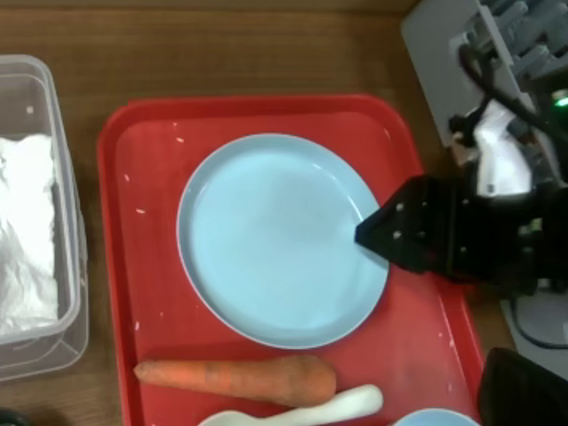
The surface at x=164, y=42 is 0 centimetres above the table.
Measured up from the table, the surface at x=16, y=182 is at 4 centimetres.
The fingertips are 31 centimetres off the table.
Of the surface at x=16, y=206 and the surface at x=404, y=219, the surface at x=16, y=206 is lower.
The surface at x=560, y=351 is 4 centimetres above the table.
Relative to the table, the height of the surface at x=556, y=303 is 5 centimetres.
